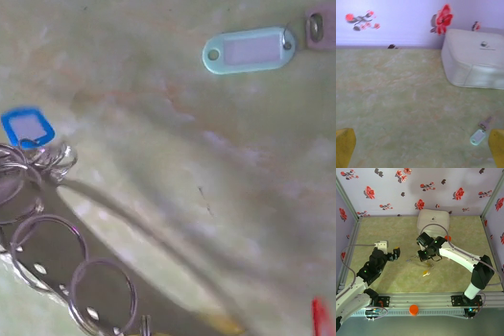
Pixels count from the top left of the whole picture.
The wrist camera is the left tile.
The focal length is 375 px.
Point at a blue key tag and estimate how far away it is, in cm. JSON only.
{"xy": [27, 127], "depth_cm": 23.8}
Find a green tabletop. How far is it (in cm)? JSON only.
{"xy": [291, 169], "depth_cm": 21.1}
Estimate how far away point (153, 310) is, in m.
0.238
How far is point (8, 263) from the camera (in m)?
0.254
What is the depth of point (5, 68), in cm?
23.8
